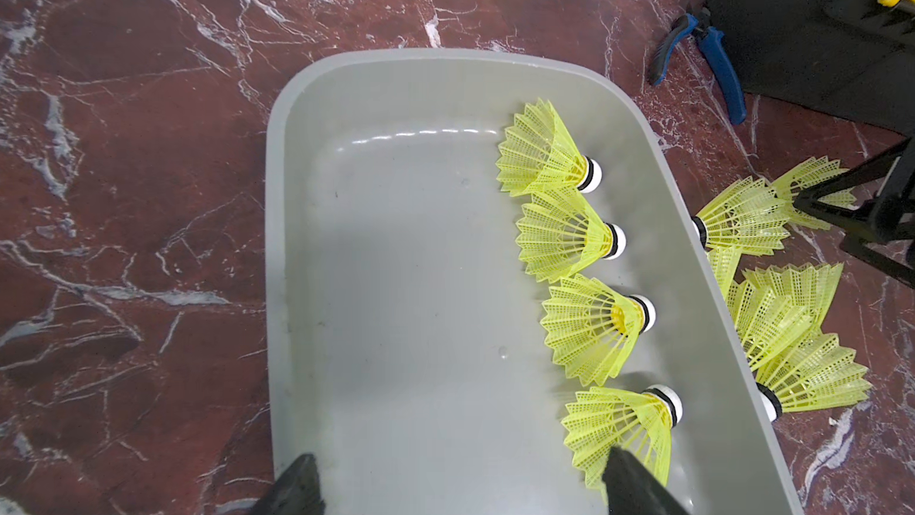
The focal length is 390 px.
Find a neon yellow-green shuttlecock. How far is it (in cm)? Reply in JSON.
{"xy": [743, 218], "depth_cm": 31.3}
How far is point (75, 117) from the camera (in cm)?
23.8
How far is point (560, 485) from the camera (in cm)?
24.2
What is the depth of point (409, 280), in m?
0.259
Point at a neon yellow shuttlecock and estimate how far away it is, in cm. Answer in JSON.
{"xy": [540, 162], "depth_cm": 27.8}
